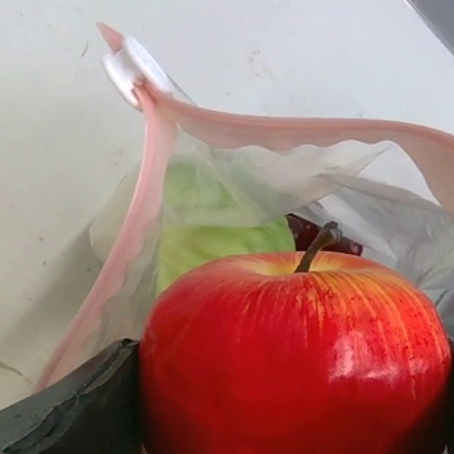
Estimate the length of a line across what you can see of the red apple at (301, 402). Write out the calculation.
Actual size ≈ 6.9 cm
Endpoints: (147, 450), (449, 358)
Apparent size = sqrt((449 - 147)^2 + (450 - 358)^2) = 316 px
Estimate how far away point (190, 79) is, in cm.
44.4
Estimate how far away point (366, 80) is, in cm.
52.3
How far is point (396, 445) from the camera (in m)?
0.111
